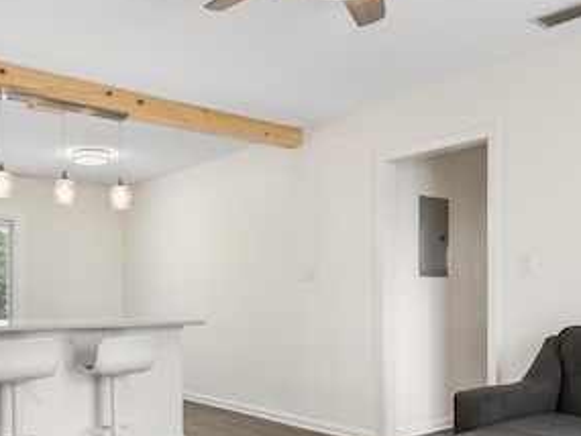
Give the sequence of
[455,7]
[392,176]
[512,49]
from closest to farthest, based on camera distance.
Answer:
[455,7] < [512,49] < [392,176]

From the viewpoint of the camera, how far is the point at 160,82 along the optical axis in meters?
4.02

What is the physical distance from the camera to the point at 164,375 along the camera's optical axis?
4.33 m

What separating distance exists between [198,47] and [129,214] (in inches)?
171

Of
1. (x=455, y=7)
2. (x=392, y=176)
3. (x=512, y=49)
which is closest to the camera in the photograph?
(x=455, y=7)

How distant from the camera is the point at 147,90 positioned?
416 centimetres

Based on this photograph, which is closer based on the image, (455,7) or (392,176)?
(455,7)

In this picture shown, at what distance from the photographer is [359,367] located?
4.68 meters

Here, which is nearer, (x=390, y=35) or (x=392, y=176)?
(x=390, y=35)

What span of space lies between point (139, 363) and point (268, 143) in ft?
7.17

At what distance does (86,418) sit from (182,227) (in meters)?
3.03

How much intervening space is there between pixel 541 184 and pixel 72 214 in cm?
523

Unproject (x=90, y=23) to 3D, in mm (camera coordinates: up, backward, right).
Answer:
(983, -3106, -1023)

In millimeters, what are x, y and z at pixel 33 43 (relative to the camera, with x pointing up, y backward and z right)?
(948, -3290, -1408)

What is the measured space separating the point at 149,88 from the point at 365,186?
5.73 ft

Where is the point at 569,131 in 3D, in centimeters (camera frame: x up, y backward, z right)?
(47, -373, 154)

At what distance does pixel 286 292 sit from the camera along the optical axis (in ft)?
17.5

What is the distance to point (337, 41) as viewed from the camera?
3.54 metres

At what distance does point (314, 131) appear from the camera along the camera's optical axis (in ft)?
17.1

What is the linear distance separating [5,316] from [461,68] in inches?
211

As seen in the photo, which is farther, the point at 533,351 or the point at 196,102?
the point at 196,102

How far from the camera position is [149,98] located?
4.27m

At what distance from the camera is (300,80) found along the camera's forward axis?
415cm
